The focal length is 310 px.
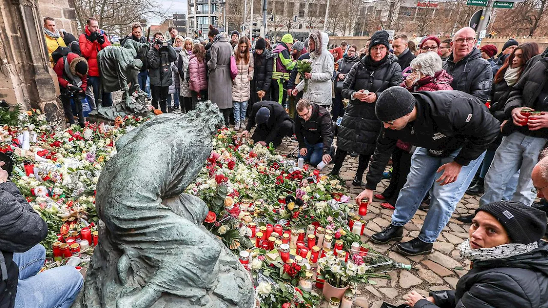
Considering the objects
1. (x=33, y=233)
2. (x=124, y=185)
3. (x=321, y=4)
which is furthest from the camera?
(x=321, y=4)

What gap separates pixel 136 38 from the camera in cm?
700

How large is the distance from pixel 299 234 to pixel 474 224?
1564mm

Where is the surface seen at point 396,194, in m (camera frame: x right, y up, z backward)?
(1.70, -0.56, -4.25)

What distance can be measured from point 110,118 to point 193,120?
4.83 m

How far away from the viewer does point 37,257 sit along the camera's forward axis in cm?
184

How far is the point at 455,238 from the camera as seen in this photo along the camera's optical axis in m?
3.59

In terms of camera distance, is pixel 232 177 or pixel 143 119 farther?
pixel 143 119

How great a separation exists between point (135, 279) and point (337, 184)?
338cm

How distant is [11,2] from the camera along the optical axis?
5102 mm

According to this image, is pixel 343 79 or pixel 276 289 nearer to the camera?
pixel 276 289

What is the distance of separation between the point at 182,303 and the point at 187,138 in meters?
0.72

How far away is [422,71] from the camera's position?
3387 millimetres

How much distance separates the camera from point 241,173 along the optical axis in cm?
385

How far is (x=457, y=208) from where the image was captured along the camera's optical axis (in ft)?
14.0

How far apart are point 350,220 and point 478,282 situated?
188 centimetres

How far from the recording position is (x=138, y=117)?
5863mm

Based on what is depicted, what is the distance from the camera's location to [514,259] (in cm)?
157

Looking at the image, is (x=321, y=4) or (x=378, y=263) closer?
(x=378, y=263)

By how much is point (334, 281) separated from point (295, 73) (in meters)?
5.12

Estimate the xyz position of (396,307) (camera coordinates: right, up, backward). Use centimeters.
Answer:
(89, -112, -223)

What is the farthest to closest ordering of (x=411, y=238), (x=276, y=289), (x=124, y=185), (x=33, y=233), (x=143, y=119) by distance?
(x=143, y=119) → (x=411, y=238) → (x=276, y=289) → (x=33, y=233) → (x=124, y=185)

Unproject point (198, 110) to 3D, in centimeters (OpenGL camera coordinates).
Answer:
(-39, 23, -159)
